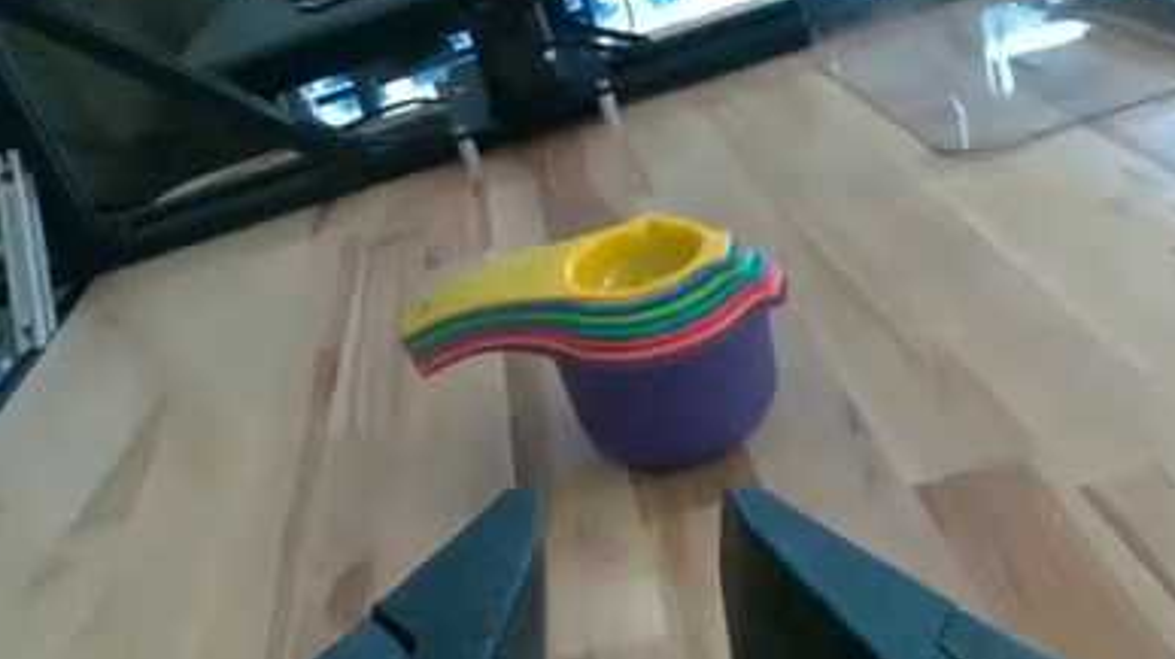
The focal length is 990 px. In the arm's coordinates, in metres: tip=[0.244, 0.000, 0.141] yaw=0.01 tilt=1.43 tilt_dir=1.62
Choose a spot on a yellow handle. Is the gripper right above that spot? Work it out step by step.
Yellow handle: at (614, 265)
Where the gripper would land: below the image
Error right in the image ≈ -0.010 m
Error up in the image ≈ 0.254 m
Image right, in the arm's axes = (cos(yaw), sin(yaw)) = (cos(0.01), sin(0.01)) = (1.000, 0.010)
Image up, in the arm's axes = (-sin(yaw), cos(yaw)) = (-0.010, 1.000)
Move = error right × image right + error up × image up = -0.010 × (1.000, 0.010) + 0.254 × (-0.010, 1.000) = (-0.013, 0.254) m
Goal = tip + move = (0.244, 0.000) + (-0.013, 0.254) = (0.231, 0.254) m
Length of the move = √((-0.013)² + 0.254²) = 0.254 m
Lined up (within 0.02 m)? 0.254 ≥ 0.02, so no
